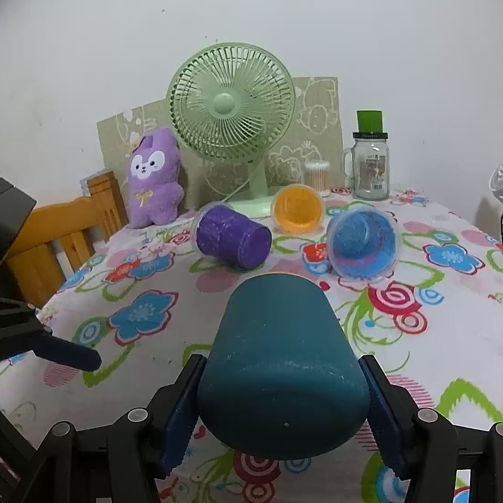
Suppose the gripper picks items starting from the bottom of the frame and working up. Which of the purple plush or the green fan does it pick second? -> the green fan
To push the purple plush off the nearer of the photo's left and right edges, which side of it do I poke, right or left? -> right
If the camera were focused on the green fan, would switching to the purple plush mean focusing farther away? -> yes
